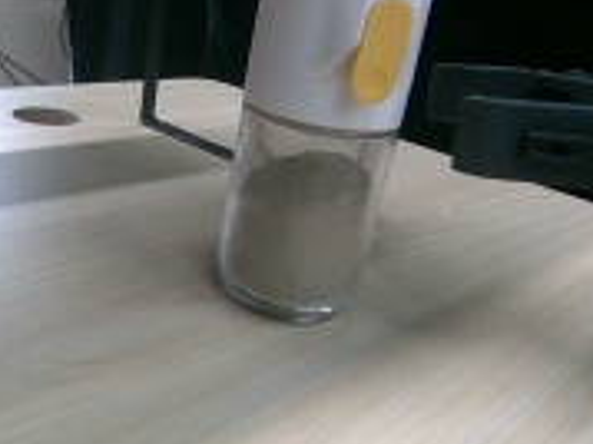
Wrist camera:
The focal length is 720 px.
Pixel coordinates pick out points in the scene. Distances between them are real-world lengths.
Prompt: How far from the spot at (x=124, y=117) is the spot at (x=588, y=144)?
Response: around 0.41 meters

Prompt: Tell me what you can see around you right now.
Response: A clear container with a white upper part and a yellow button stands on a light wood-grain tabletop, partly filled with greyish powder. A thin dark frame is behind it to the left, and dark gripper-like parts reach in from the right. The background is mostly dark, with a pale wall and some cables at the upper left.

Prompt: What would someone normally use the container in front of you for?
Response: It is normally used to store and dispense a powdery seasoning or similar dry ingredient.

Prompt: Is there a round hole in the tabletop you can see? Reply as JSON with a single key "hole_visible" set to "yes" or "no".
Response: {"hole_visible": "yes"}

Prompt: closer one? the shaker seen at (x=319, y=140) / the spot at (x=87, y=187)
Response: the shaker seen at (x=319, y=140)

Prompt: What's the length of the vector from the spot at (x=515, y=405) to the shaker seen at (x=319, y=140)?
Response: around 0.13 meters

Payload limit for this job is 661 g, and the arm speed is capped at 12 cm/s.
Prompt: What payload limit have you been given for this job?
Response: The payload limit for this job is 661 g.

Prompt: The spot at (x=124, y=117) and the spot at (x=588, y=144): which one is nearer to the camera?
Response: the spot at (x=588, y=144)

